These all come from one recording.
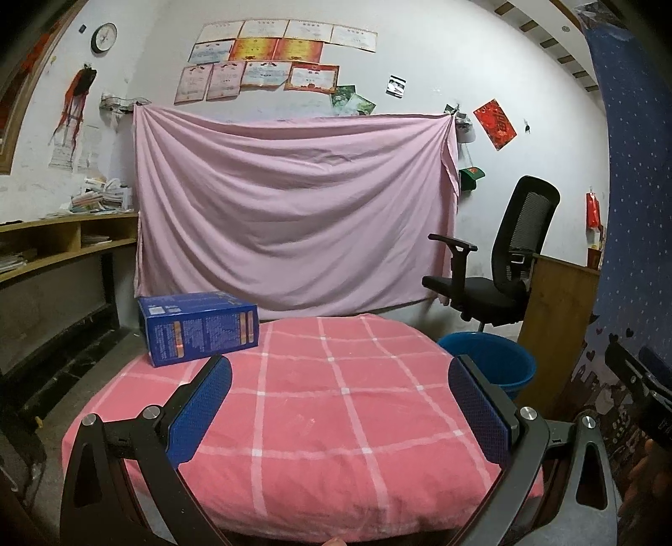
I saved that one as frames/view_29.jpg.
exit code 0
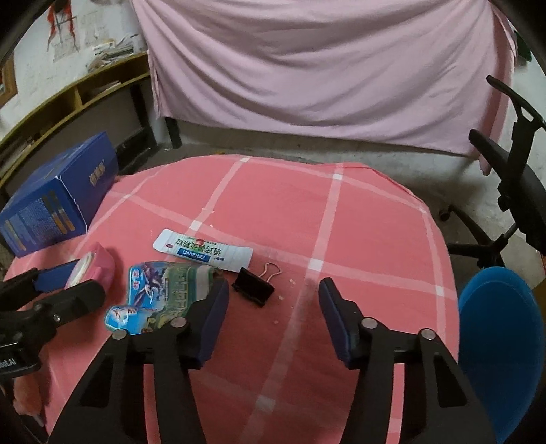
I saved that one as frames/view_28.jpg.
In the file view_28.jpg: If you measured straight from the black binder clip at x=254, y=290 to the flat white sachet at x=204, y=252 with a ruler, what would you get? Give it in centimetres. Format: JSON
{"answer_cm": 5.0}

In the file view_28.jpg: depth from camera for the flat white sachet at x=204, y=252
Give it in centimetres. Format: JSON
{"answer_cm": 15.0}

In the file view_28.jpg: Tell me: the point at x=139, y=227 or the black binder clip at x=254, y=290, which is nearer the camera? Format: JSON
{"answer": "black binder clip at x=254, y=290"}

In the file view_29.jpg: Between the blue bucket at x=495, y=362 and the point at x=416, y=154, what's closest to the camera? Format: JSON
{"answer": "blue bucket at x=495, y=362"}

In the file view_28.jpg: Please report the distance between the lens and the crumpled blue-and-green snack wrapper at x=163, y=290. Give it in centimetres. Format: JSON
{"answer_cm": 11.0}

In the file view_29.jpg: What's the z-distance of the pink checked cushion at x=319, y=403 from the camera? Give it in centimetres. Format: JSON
{"answer_cm": 27.9}

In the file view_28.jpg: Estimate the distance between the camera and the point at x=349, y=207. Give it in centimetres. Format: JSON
{"answer_cm": 17.4}

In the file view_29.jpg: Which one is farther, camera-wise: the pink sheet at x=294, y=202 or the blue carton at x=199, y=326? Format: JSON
{"answer": "pink sheet"}

